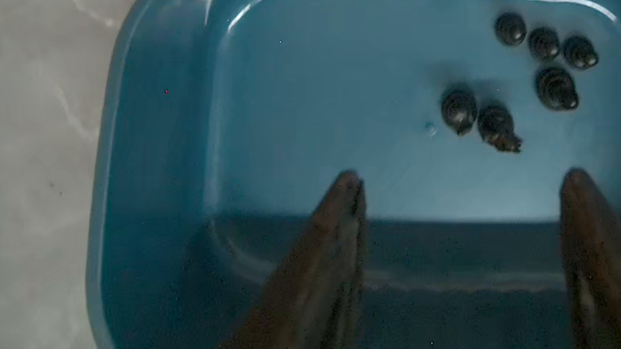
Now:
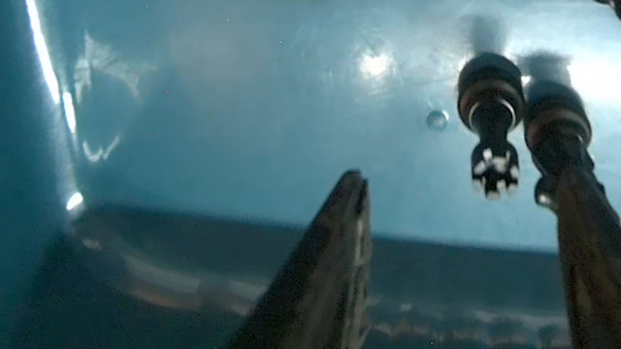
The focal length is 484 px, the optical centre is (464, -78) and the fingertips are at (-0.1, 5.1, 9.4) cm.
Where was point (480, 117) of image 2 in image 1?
[455, 123]
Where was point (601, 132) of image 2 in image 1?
[521, 126]
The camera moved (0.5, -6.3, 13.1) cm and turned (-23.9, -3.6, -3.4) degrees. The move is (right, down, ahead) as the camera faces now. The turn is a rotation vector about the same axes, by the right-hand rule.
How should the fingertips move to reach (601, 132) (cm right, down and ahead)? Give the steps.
Same point in image 1: (521, 126)
Lens distortion: small
Corrected for the turn = (521, 126) rotated by (23.9, 3.6, 3.4) degrees = (541, -82)
Disparity in y = -82 - 132 = -214 px
Pixels from centre = -82 - (-78) = -4 px
Depth = (focal length * move down - pixels from centre * move ahead) / disparity = (484 * (-6.3) - (-4) * 13.1) / (-214) = (-3049.2 - (-52.4)) / (-214) = -2996.8 / (-214) = 14.0 cm
Right of the camera ~ 4.0 cm
Down from the camera ~ 5.7 cm
Offset = (right, down, depth) - fingertips = (4.0, 5.7, 14.0) - (-0.1, 5.1, 9.4) = (4.1, 0.6, 4.6) cm
Would closing now pinch that exact spot? no
